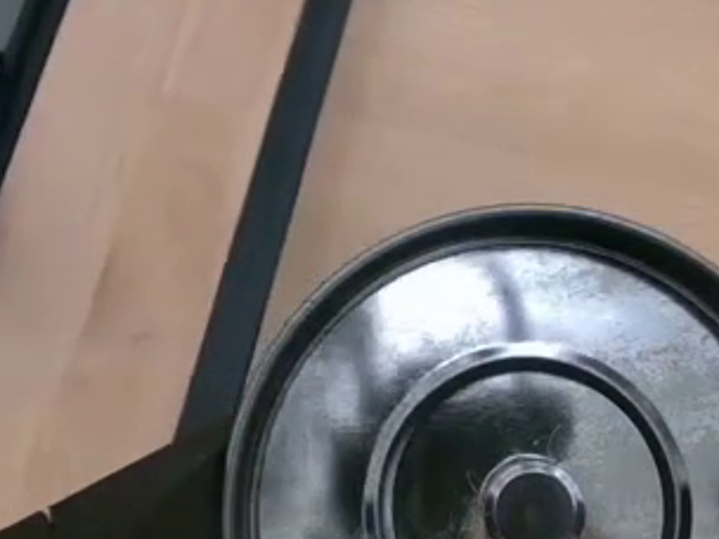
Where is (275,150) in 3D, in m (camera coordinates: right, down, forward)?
(-0.018, -0.026, 0.176)

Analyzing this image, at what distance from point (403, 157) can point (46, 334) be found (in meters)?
0.22

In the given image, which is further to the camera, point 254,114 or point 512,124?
point 254,114

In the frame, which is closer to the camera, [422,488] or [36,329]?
[422,488]

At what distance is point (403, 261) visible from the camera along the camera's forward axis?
9.9 centimetres

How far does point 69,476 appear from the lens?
0.34m

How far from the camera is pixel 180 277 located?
0.36m

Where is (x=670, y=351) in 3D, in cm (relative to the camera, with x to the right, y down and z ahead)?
(3.9, 1.0, 9.2)

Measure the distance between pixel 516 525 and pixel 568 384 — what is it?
18 millimetres

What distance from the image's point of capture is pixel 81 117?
1.272 feet

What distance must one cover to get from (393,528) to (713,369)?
4.4 cm

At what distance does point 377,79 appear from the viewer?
0.22 meters

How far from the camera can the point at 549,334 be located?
0.09 m

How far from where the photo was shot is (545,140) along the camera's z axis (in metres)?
0.21

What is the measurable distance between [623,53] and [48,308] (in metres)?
0.27

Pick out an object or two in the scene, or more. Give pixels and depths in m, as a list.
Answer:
- squat silver holder [540, 473]: 0.088 m

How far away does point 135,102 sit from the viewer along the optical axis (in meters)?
0.39

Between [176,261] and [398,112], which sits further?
[176,261]
